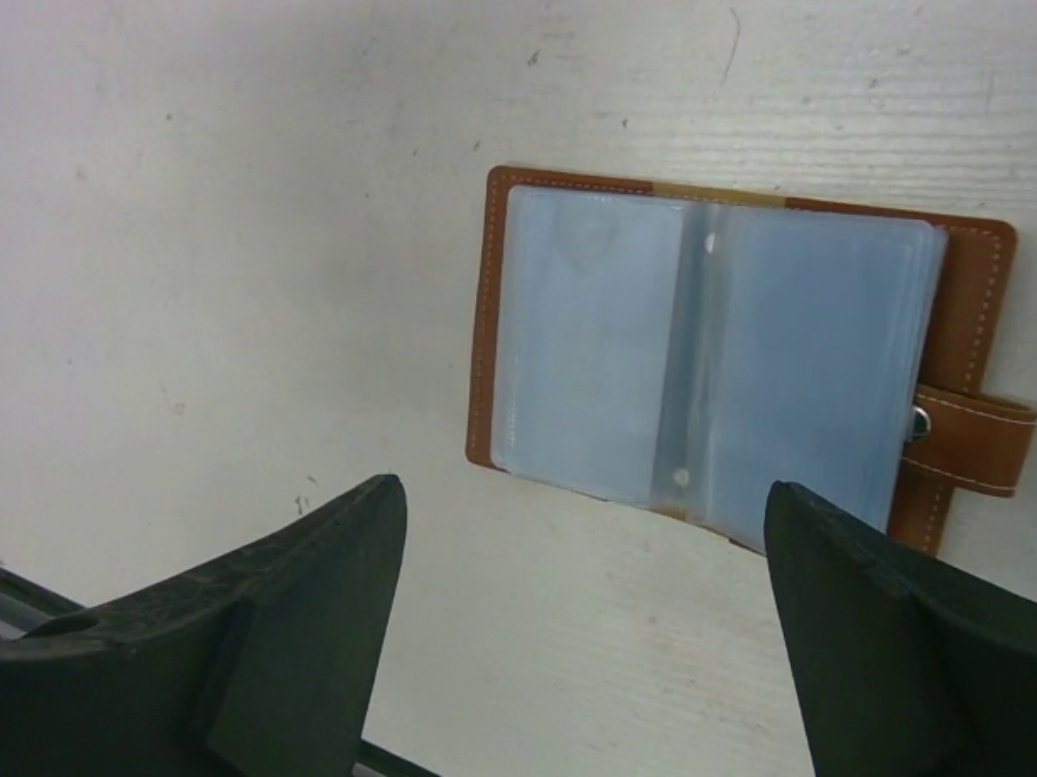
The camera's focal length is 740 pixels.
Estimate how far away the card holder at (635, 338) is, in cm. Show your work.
True span ≈ 15.6 cm
Edge pixels: (476, 339), (978, 393)
Span in the image = √((978 - 476)² + (393 - 339)²) = 505 px
Depth = focal length · true span / span in the image = 740 · 15.6 / 505 = 22.9 cm
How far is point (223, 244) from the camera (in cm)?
31.2
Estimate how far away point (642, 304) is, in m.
0.221
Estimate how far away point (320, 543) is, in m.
0.104
